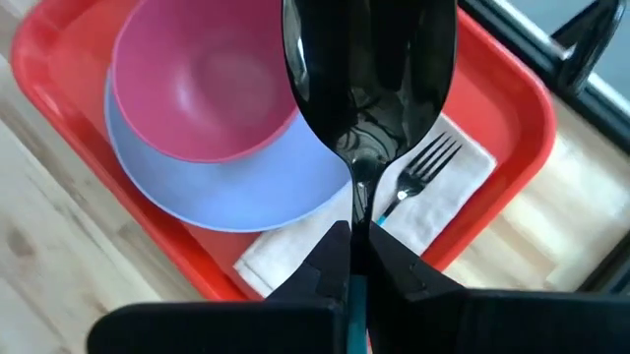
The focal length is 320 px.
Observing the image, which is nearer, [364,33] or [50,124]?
[364,33]

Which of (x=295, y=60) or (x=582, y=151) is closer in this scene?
(x=295, y=60)

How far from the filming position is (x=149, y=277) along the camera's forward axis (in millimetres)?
303

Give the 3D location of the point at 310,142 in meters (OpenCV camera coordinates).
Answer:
(-0.010, -0.035, 0.311)

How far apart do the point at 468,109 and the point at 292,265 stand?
0.23 meters

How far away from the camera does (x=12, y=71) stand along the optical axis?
31.3cm

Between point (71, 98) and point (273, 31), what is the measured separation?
0.23 meters

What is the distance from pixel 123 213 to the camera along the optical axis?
312 millimetres

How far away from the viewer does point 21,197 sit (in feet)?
1.04

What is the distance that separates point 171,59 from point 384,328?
0.943ft

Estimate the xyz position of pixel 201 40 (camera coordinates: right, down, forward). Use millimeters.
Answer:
(-107, -123, 285)

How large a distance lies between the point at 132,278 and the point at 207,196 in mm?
113

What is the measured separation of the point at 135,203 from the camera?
11.62 inches

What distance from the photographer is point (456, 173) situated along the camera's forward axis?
0.981 feet

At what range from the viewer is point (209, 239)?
30.4 centimetres

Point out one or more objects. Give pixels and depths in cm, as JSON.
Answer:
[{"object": "tan napkin", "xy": [448, 201], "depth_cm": 29.7}, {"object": "teal handle", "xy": [356, 296], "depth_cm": 9.0}, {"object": "spoon", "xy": [369, 69], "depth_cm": 8.6}, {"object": "fork", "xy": [423, 167], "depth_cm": 30.0}]

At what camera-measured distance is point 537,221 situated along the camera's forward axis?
0.992 ft

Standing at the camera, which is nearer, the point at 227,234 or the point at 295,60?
the point at 295,60
